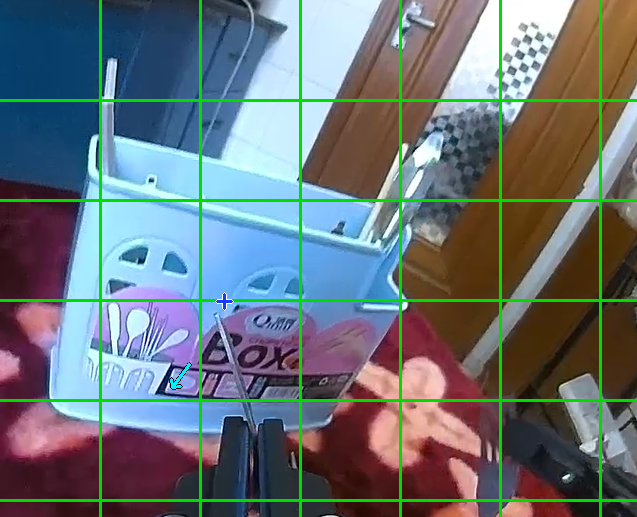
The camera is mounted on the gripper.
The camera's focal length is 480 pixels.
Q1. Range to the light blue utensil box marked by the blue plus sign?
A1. 22.5 cm

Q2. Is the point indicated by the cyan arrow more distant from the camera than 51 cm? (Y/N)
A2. N

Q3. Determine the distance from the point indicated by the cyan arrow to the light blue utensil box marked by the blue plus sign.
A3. 6.2 cm

